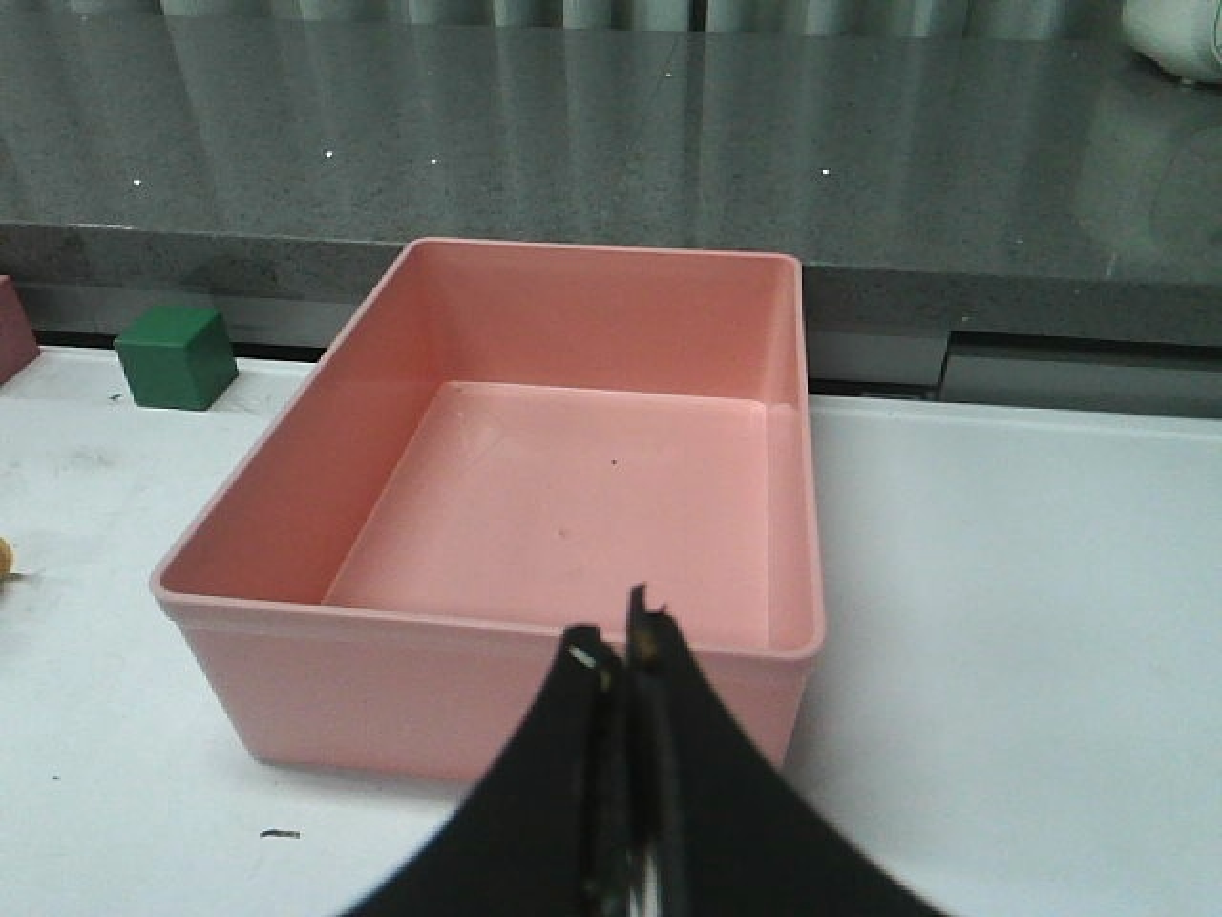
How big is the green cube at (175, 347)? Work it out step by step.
Actual span: about 6.6 cm
Edge pixels: (175, 306), (175, 407)
Apparent span = 407 - 306 = 101 px
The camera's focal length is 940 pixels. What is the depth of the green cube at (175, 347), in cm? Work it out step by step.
Depth = focal length * actual span / apparent span = 940 * 6.6 / 101 = 61.4 cm
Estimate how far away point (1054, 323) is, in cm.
56.2
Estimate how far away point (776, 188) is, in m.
0.67
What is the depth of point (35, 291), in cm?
66.2
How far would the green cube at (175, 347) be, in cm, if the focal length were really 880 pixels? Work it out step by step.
Depth = focal length * actual span / apparent span = 880 * 6.6 / 101 = 57.5 cm
